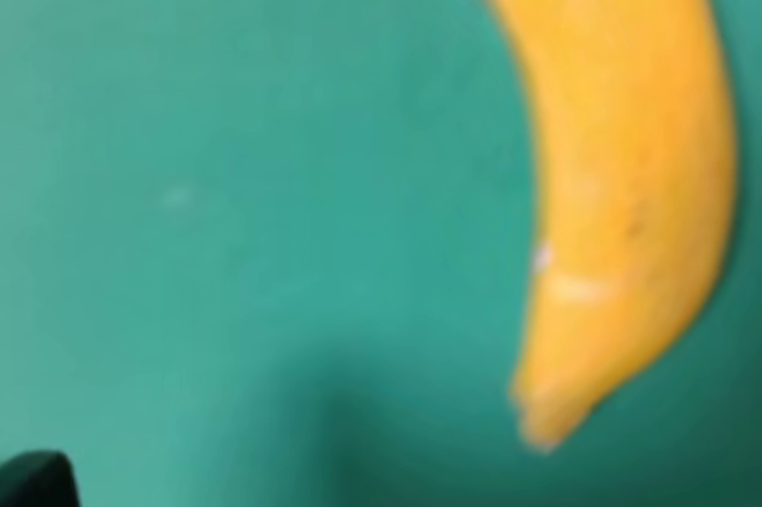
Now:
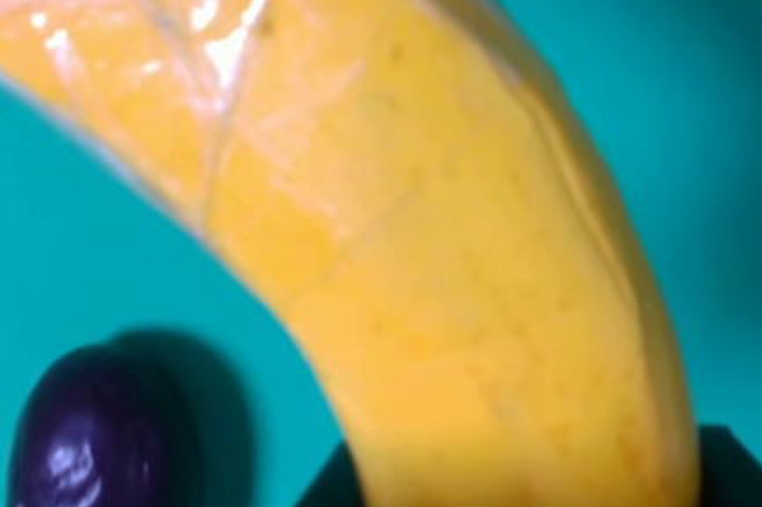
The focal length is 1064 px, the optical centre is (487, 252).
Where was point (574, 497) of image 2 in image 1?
moved
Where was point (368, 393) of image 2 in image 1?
moved
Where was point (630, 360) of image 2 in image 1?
moved
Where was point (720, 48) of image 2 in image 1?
out of view
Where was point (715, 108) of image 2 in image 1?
out of view
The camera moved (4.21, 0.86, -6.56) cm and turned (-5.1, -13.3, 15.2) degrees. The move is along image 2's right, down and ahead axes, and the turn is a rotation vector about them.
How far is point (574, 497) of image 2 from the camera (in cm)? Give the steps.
In image 1: it moved, so can't triangulate
Depth ~ 8.8 cm
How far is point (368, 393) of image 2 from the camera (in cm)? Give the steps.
In image 1: it moved, so can't triangulate
Depth ~ 8.7 cm
